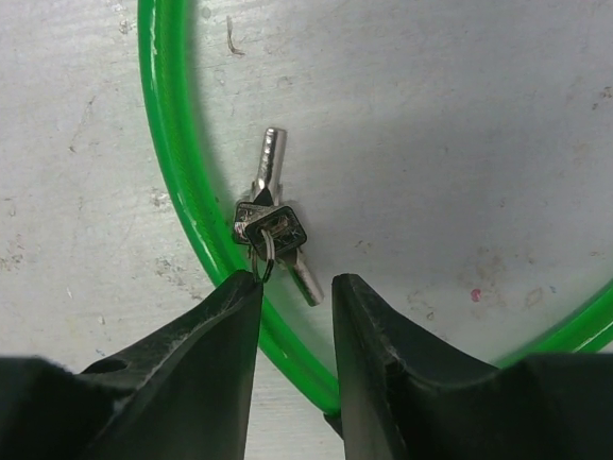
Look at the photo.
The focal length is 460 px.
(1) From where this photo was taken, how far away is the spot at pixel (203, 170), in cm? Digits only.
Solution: 14.5
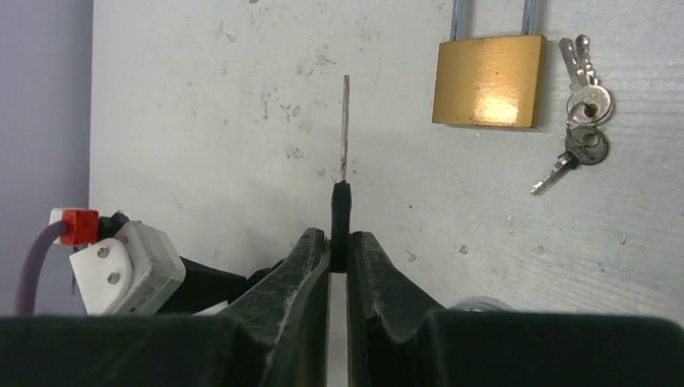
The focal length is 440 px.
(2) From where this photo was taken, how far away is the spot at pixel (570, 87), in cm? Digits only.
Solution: 20.9
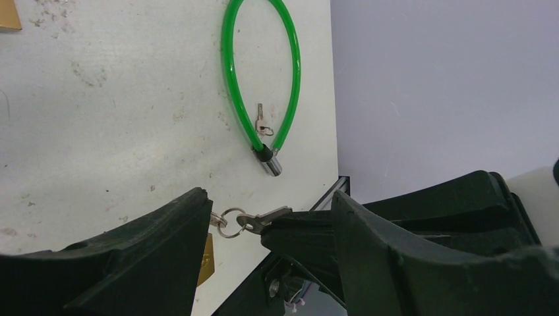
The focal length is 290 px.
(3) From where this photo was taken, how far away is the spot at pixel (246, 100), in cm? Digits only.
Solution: 38.6
